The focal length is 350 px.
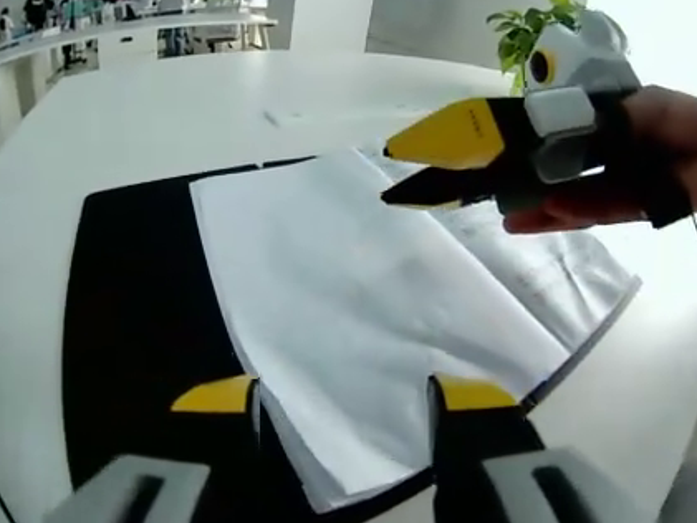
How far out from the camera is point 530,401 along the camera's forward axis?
180mm

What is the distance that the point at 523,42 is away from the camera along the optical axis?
26.06 inches

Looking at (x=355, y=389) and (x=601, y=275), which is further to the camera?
(x=601, y=275)

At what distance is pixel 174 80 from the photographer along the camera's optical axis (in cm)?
56.8

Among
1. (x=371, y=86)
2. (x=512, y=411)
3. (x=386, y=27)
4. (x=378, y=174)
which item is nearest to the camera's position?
(x=512, y=411)

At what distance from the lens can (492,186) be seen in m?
0.161

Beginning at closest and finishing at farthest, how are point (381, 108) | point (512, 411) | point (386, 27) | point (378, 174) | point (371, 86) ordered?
point (512, 411), point (378, 174), point (381, 108), point (371, 86), point (386, 27)

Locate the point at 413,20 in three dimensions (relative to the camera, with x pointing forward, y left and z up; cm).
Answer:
(269.3, -62.9, 225.5)

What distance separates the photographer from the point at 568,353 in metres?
0.200

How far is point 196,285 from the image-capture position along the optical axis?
0.215 metres

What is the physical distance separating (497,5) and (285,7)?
172.6 cm

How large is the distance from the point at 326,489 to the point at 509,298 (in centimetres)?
17.5

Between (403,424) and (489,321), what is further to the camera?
(489,321)

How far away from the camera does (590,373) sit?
198 millimetres

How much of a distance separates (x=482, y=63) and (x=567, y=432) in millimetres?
2942

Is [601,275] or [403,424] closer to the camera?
[403,424]

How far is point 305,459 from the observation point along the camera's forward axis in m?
0.146

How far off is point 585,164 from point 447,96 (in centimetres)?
64.0

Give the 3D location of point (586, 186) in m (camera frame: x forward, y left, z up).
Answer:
(0.152, -0.127, 0.036)

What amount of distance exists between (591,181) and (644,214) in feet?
0.142

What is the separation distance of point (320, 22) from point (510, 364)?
2955 mm

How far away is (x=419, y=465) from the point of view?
0.486 ft

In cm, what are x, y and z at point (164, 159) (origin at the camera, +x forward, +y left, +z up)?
(33.0, 20.0, 10.6)
